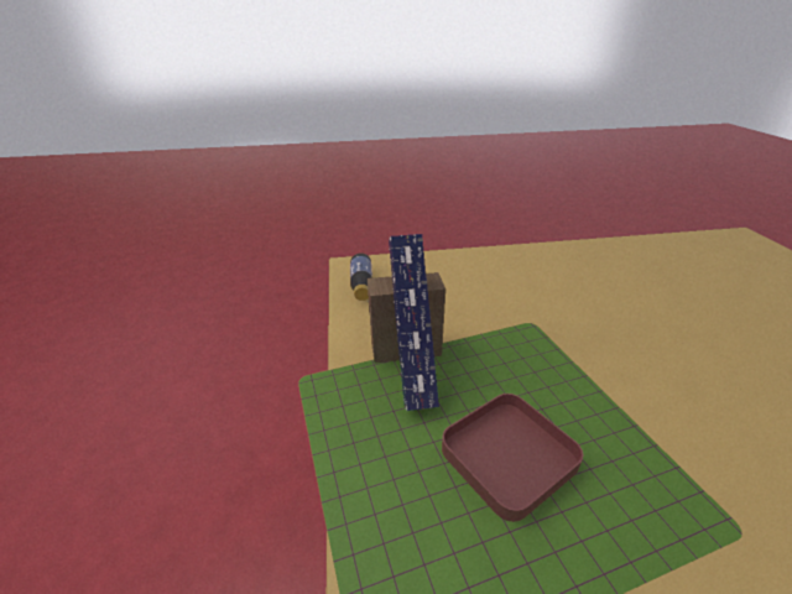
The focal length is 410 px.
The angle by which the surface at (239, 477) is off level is 0°.
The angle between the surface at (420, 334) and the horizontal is 55°.
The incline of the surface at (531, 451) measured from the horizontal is 0°.
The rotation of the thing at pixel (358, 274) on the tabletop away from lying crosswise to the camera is 85°.
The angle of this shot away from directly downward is 56°.
